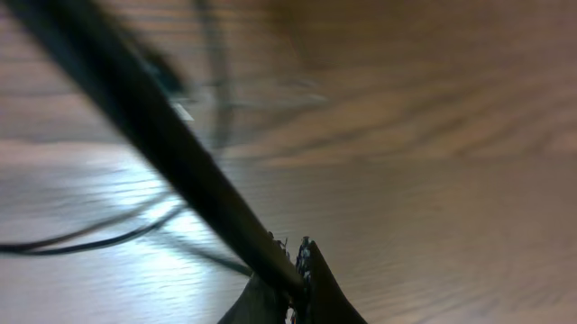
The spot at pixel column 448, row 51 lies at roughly 18.3 cm from the camera.
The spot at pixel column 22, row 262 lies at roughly 18.2 cm from the camera.
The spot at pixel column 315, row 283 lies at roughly 6.9 cm from the camera.
